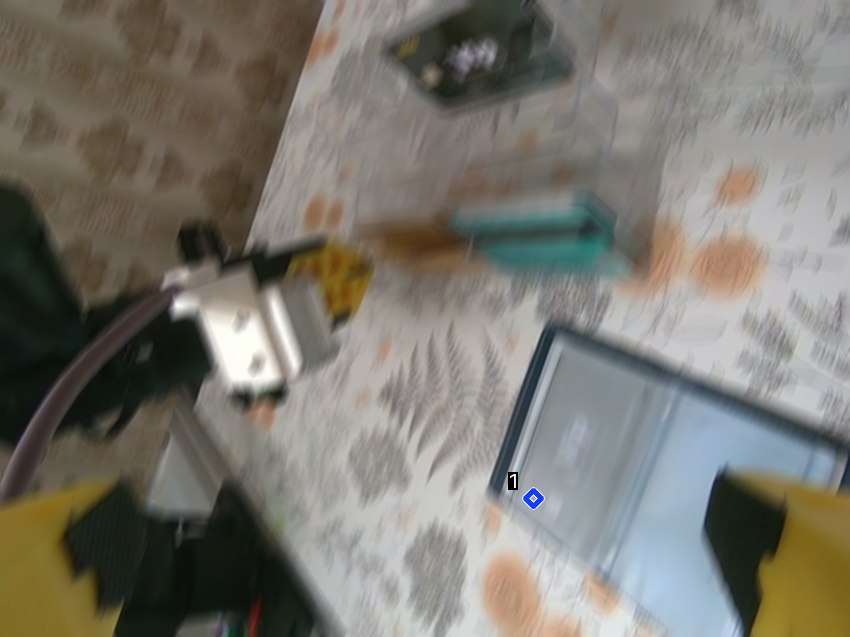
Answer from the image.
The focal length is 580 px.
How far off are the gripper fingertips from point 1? 22.7 centimeters
